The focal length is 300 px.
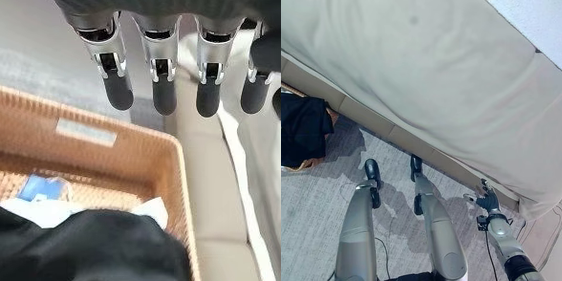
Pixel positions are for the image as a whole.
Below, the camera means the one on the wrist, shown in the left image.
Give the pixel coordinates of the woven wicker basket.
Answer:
[107, 150]

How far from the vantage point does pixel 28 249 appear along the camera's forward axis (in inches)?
8.08

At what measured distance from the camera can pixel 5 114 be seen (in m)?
0.410

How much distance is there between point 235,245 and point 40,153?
11.77 inches

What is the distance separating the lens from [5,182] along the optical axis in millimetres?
415

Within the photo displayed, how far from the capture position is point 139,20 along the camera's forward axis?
0.388ft

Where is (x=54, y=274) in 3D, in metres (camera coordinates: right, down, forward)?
(-0.059, 0.092, 0.203)

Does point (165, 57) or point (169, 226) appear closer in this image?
point (165, 57)

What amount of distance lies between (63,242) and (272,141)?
33.8 centimetres

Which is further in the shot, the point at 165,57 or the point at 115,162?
the point at 115,162

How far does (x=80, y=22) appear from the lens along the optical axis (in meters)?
0.113

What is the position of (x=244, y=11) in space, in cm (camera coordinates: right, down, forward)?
(2.5, -3.1, 7.2)

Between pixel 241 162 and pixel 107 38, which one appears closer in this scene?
pixel 107 38

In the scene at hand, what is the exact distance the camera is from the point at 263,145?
44.2 cm

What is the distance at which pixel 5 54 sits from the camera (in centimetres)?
82.5

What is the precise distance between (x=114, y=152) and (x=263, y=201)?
228 mm

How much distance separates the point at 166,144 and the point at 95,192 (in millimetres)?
128

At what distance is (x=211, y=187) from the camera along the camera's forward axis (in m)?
0.414
